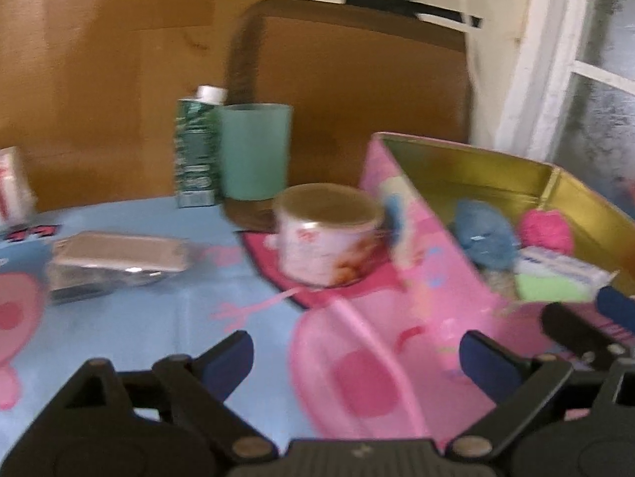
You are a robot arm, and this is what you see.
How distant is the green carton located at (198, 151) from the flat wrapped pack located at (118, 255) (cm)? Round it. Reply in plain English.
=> The green carton located at (198, 151) lies at a distance from the flat wrapped pack located at (118, 255) of about 16 centimeters.
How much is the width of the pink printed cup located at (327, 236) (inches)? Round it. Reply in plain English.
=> The pink printed cup located at (327, 236) is approximately 3 inches in width.
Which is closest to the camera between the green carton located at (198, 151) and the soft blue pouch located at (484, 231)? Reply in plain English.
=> Of the green carton located at (198, 151) and the soft blue pouch located at (484, 231), the one in front from the camera's view is the soft blue pouch.
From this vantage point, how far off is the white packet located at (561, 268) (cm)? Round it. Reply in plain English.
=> The camera is separated from the white packet located at (561, 268) by 30 centimeters.
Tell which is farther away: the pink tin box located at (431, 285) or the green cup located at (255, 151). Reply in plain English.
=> Of the pink tin box located at (431, 285) and the green cup located at (255, 151), the camera is farther from the green cup.
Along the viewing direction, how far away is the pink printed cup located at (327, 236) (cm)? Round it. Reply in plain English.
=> The camera sees the pink printed cup located at (327, 236) at a depth of 27 centimeters.
